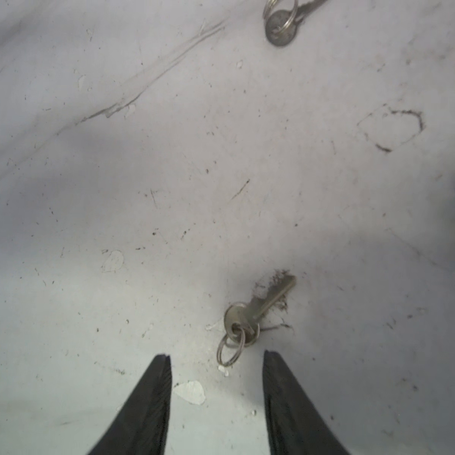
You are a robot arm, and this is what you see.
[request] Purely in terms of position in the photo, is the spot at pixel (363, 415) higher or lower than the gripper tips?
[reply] Lower.
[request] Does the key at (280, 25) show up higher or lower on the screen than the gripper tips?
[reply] Higher.
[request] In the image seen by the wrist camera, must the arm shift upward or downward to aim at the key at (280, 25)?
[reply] Up.
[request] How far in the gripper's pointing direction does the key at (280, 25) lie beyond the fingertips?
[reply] 10.4 centimetres.
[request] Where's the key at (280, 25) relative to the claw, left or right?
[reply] Right.
